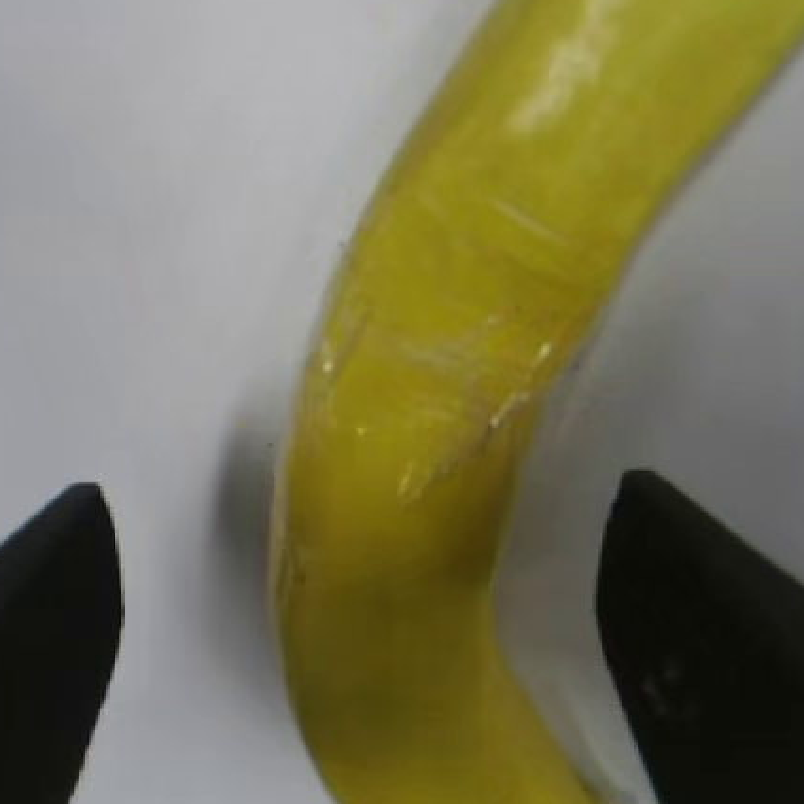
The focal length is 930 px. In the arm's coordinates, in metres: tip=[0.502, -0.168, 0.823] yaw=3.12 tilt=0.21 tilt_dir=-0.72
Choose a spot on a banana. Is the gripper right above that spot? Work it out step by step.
Banana: pixel (443, 436)
Going straight down, the gripper lands at: (381, 493)
Error right in the picture ≈ 0.009 m
Error up in the picture ≈ 0.009 m
Picture right, in the arm's axes = (cos(yaw), sin(yaw)) = (cos(3.12), sin(3.12)) = (-1.000, 0.022)
Picture up, in the arm's axes = (-sin(yaw), cos(yaw)) = (-0.022, -1.000)
Move = error right × picture right + error up × picture up = 0.009 × (-1.000, 0.022) + 0.009 × (-0.022, -1.000) = (-0.009, -0.009) m
New position = tip + move = (0.502, -0.168) + (-0.009, -0.009) = (0.493, -0.177) m
Distance to move = √((-0.009)² + (-0.009)²) = 0.013 m
Lined up (within 0.02 m)? 0.013 < 0.02, so yes
